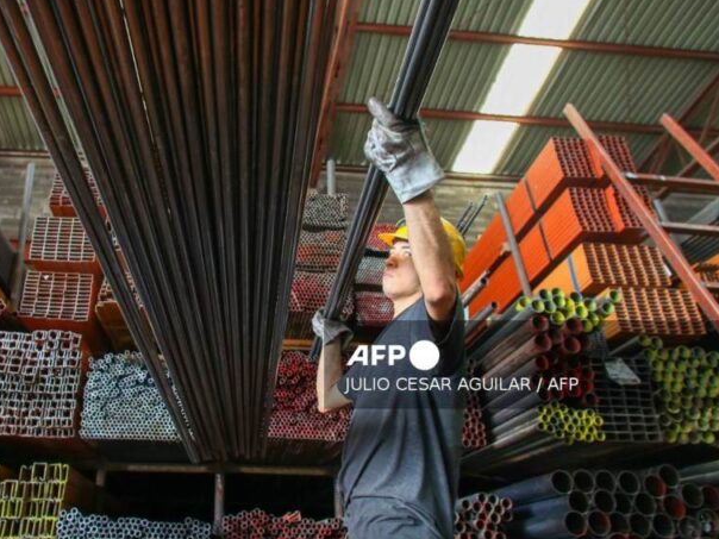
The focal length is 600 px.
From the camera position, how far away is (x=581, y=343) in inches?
151

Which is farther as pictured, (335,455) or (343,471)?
(335,455)

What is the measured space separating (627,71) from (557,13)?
176 centimetres

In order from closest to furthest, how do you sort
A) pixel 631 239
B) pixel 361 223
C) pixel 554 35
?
1. pixel 361 223
2. pixel 631 239
3. pixel 554 35

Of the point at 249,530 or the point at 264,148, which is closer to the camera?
the point at 264,148

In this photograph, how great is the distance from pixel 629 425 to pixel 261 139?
321 centimetres

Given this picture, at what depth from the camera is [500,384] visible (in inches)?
168

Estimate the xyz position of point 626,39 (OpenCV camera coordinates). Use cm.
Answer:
(368, -324, 917)

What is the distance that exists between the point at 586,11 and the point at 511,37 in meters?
0.97

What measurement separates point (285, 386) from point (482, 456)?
154 cm

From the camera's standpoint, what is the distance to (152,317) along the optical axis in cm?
266

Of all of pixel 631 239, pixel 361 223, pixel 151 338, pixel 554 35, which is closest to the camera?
pixel 361 223

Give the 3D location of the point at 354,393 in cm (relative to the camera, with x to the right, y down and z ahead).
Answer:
(-4, 61, 295)

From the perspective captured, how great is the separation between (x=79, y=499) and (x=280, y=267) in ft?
9.49

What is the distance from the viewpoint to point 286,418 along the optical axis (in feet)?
14.1

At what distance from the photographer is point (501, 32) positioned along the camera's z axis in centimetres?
877

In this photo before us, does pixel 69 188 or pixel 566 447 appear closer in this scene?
pixel 69 188

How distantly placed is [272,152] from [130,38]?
0.57m

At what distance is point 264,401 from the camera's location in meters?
3.51

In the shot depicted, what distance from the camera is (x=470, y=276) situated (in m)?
7.38

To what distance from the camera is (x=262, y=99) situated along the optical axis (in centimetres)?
182

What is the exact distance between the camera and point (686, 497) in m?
3.95

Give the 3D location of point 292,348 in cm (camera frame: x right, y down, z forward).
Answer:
(-62, 70, 528)
